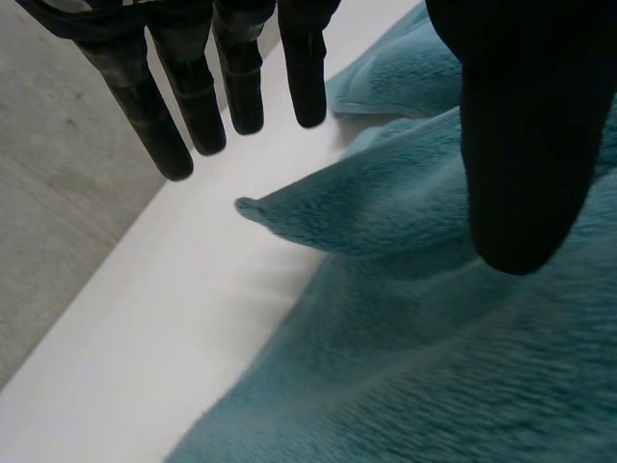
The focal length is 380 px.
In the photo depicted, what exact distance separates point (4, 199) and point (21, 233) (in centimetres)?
4.6

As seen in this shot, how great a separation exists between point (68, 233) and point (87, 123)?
15.8 cm

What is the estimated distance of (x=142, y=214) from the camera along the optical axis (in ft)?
1.873

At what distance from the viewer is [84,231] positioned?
1.733 ft

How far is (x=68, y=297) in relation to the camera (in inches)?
20.09

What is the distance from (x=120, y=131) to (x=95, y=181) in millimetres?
87

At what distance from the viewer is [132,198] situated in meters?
0.577

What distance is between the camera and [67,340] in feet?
1.438

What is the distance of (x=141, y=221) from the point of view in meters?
0.554

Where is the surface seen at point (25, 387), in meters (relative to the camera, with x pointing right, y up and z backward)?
(-0.321, -0.173, -0.424)

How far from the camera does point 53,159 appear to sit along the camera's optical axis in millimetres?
504

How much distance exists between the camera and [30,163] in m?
0.485

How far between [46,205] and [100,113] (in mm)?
154

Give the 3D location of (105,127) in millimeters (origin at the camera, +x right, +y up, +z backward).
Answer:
(-299, 157, -551)

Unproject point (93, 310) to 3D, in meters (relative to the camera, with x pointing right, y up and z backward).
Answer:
(-0.257, -0.090, -0.449)

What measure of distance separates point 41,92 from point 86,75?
65 mm

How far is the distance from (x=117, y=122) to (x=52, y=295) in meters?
0.263

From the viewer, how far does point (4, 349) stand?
0.460 m
